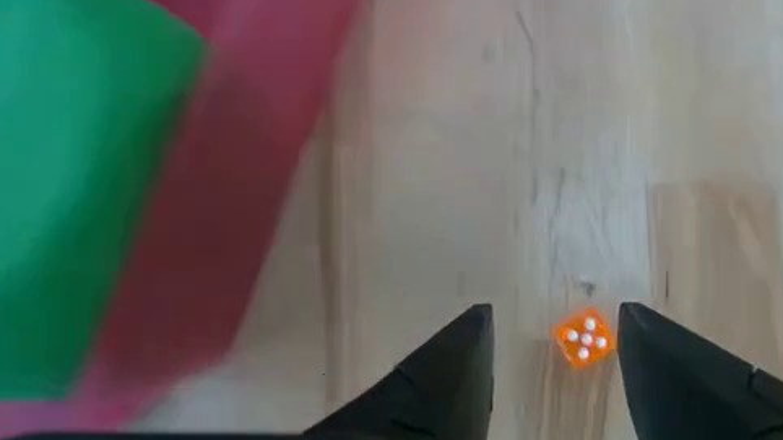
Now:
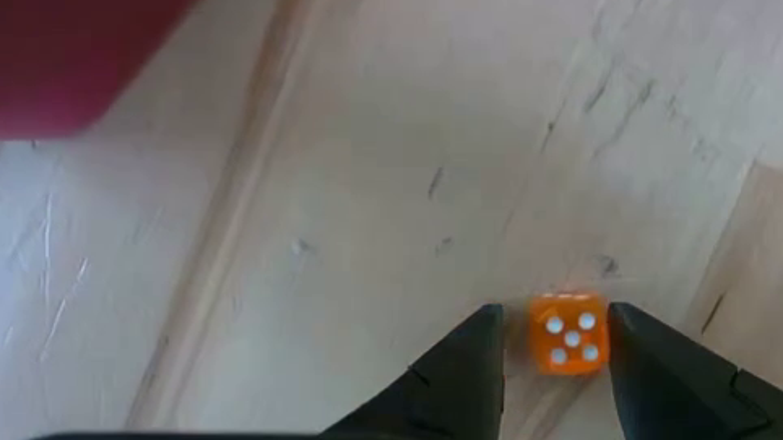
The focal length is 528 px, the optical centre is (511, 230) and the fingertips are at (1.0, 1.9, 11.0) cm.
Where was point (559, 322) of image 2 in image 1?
[575, 332]
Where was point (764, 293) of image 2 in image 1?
[691, 260]
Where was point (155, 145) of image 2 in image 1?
[277, 343]
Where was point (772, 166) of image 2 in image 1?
[657, 182]
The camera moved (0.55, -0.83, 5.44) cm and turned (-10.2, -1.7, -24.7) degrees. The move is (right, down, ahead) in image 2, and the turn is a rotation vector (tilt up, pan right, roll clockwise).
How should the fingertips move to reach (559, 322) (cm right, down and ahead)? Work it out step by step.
Match in image 1: (575, 332)
Lens distortion: small
With the camera's turn undone = (575, 332) rotated by (10.2, 1.7, 24.7) degrees = (561, 260)
Shift in y = 260 - 322 = -62 px
Pixels from centre = 260 - 230 = 30 px
Depth = (focal length * move down - pixels from centre * move ahead) / shift = (528 * (-0.83) - 30 * 5.44) / (-62) = (-438.24 - 163.2) / (-62) = -601.44 / (-62) = 9.7 cm
Right of the camera = (x - centre x) * depth / focal length = (559 - 511) * 9.7 / 528 = 0.9 cm
Down from the camera = (y - centre y) * depth / focal length = (322 - 230) * 9.7 / 528 = 1.7 cm
Offset = (right, down, depth) - fingertips = (0.9, 1.7, 9.7) - (1.0, 1.9, 11.0) = (-0.1, -0.2, -1.3) cm
If I closed now, would that point be between the fingertips? yes
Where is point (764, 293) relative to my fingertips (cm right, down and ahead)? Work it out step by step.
Match in image 1: (691, 260)
Lens distortion: small
With the camera's turn undone = (691, 260) rotated by (10.2, 1.7, 24.7) degrees = (698, 245)
Shift in x = 698 - 764 = -66 px
Pixels from centre = 698 - 511 = 187 px
Depth = (focal length * move right - pixels from centre * move ahead) / shift = (528 * 0.55 - 187 * 5.44) / (-66) = (290.4 - 1017.28) / (-66) = -726.88 / (-66) = 11.0 cm
Right of the camera = (x - centre x) * depth / focal length = (764 - 511) * 11.0 / 528 = 5.3 cm
Down from the camera = (y - centre y) * depth / focal length = (293 - 230) * 11.0 / 528 = 1.3 cm
Offset = (right, down, depth) - fingertips = (5.3, 1.3, 11.0) - (1.0, 1.9, 11.0) = (4.3, -0.6, 0.0) cm
If I closed now, would that point be between the fingertips? maybe
